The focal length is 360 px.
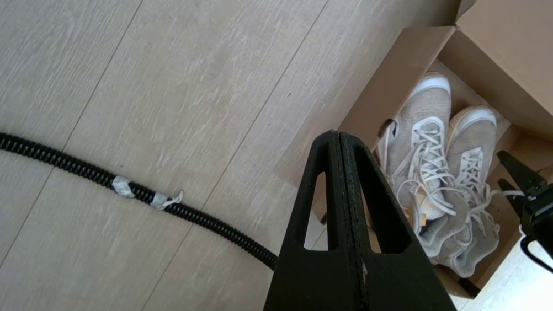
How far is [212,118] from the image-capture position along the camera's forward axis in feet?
1.763

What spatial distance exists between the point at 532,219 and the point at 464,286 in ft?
0.681

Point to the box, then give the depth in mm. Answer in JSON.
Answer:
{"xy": [539, 39], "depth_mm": 484}

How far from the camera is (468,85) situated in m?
0.574

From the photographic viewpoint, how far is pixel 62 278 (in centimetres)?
56.4

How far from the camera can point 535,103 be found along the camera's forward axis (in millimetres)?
495

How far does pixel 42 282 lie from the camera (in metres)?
0.560

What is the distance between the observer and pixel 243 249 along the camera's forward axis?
604mm

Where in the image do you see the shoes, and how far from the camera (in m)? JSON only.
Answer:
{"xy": [433, 177], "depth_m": 0.526}

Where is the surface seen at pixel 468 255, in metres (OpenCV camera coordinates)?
(0.306, 0.160, 0.548)

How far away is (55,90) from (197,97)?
177 millimetres

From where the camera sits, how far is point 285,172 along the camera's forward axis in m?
0.580

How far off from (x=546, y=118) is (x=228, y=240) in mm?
534

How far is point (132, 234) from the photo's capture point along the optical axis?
0.564 meters

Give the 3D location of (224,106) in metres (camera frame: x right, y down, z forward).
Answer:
(-0.074, -0.072, 0.535)

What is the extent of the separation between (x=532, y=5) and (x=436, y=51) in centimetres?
18.0
